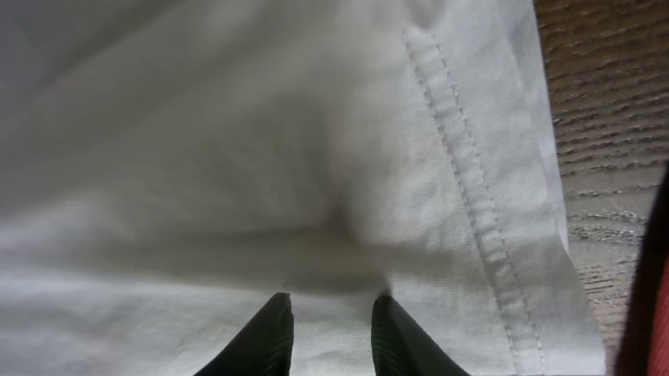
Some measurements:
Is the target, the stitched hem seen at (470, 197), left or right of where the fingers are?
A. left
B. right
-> B. right
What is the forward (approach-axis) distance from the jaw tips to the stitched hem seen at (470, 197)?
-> 9 millimeters
